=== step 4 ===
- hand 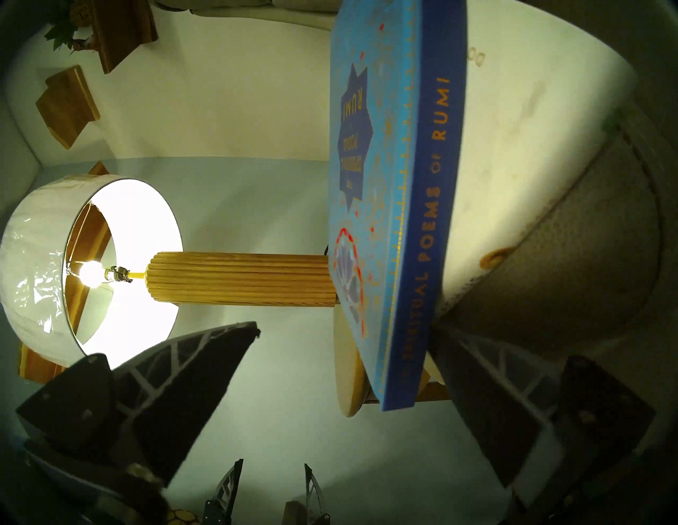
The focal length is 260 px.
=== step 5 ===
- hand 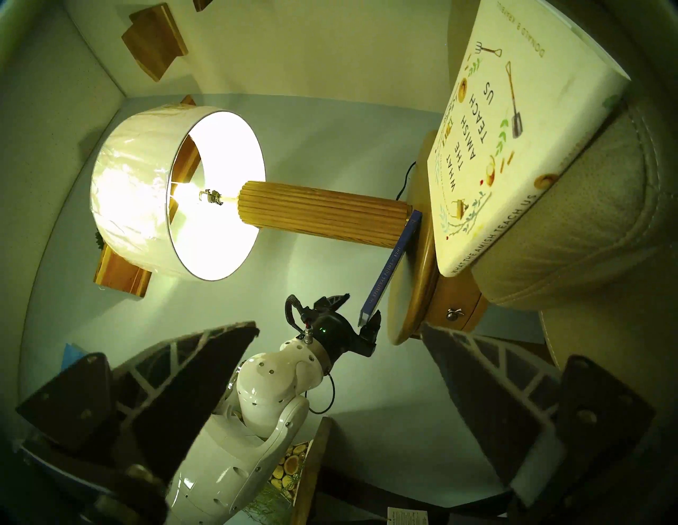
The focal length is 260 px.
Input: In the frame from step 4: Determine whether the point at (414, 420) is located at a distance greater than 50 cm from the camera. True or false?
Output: True.
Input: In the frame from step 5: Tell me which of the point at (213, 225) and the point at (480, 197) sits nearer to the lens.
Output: The point at (480, 197).
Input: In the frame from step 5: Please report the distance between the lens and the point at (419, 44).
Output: About 90.0 cm.
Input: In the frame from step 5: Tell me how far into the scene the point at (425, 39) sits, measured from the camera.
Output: About 87.0 cm.
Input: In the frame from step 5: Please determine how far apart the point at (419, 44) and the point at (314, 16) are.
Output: About 43.3 cm.
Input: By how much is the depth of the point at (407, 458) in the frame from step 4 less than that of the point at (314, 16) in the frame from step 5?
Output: 17.2 cm.
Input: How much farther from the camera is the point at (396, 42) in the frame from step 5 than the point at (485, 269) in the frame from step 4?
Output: 83.8 cm.
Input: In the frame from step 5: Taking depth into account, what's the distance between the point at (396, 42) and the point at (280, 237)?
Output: About 91.4 cm.
